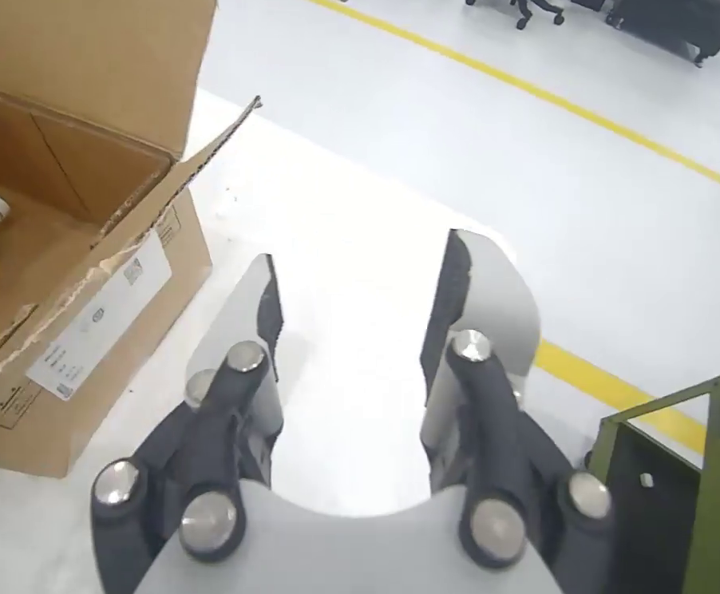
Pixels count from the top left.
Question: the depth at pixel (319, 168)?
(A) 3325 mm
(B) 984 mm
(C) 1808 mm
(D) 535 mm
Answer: D

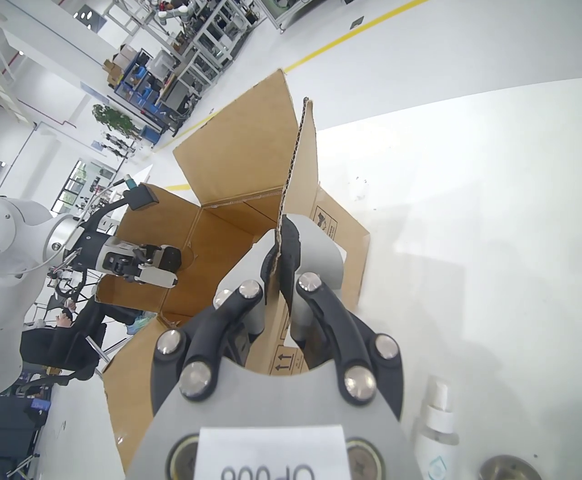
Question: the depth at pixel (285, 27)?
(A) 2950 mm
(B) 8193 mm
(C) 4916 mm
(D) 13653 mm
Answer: A

